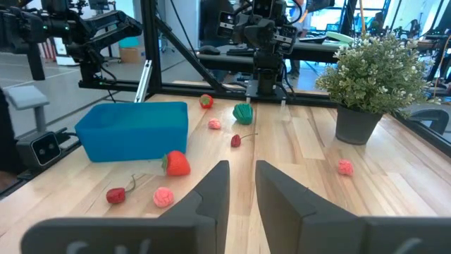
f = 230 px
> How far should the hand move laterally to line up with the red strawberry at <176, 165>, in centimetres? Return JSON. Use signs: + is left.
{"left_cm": 8.6}
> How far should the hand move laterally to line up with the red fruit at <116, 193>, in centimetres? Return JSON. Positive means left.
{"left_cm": 15.7}
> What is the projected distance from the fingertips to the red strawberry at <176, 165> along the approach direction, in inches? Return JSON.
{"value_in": 8.6}
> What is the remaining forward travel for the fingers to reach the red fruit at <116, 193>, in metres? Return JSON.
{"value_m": 0.161}
